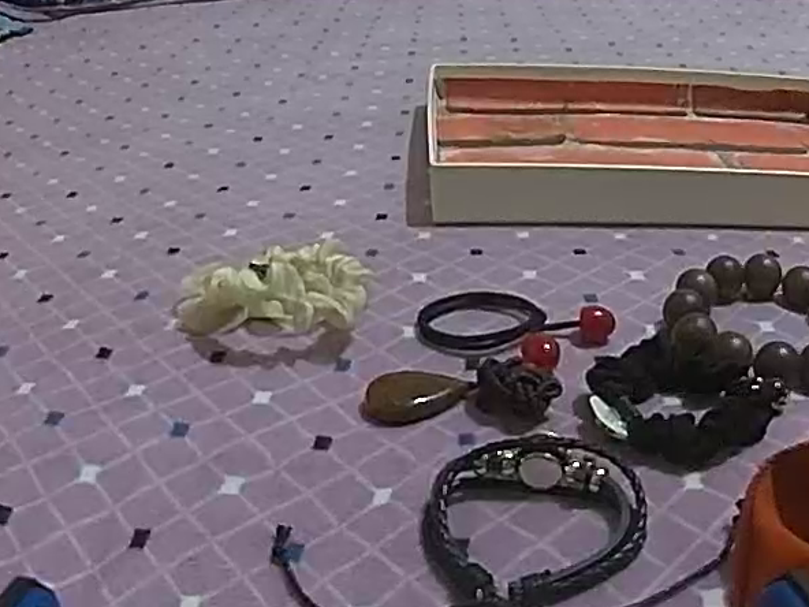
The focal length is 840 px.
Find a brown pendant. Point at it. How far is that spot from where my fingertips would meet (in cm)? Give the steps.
Where the fingertips would meet: pixel (402, 550), depth ≈ 13.1 cm
Brown pendant: pixel (398, 399), depth ≈ 31.1 cm
Ahead = object depth − fingertip depth = 31.1 − 13.1 = 18.0 cm
Right of the fingertips ≈ -0.2 cm
Down from the fingertips ≈ -0.9 cm
Distance = √(ahead² + right² + down²) = √(18.0² + (-0.2)² + (-0.9)²) = 18.0 cm
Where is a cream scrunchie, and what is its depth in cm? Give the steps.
Pixel: (306, 289)
Edge pixels: (183, 293), (366, 281)
Apparent span = √((366 − 183)² + (293 − 281)²) = 183 px
True span ≈ 8.2 cm
Distance from the camera = focal length × true span ÷ apparent span = 840 × 8.2 ÷ 183 = 37.6 cm
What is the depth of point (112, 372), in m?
0.339
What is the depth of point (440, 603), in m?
0.239
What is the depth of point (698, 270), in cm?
36.4
